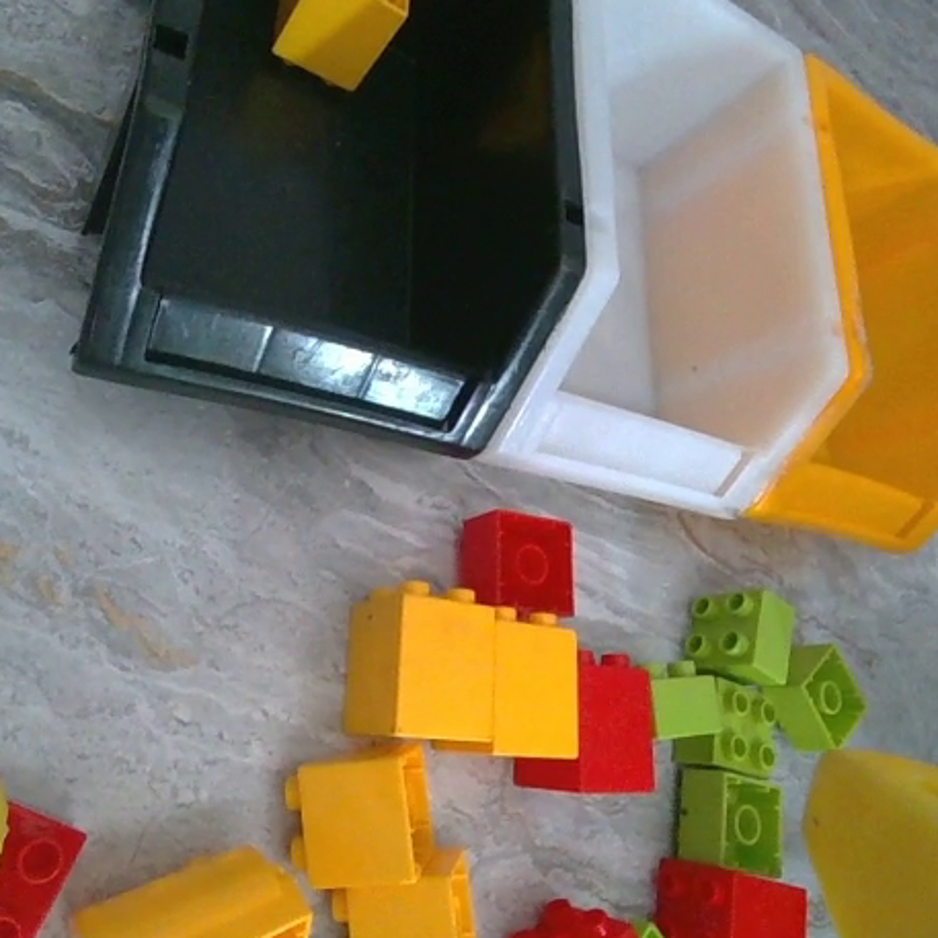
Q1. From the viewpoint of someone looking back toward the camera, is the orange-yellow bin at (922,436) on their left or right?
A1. Left.

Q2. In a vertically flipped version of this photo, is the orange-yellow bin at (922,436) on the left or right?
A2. Right.

